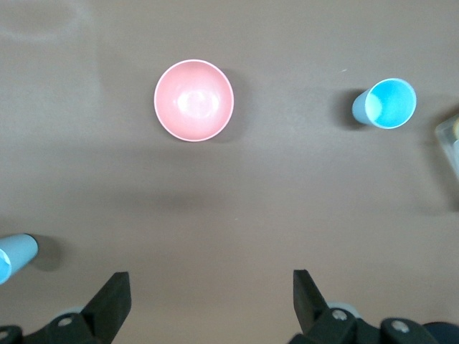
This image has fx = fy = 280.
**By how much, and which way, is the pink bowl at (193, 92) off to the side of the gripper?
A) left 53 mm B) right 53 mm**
A)

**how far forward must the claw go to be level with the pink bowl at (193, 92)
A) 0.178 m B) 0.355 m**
B)

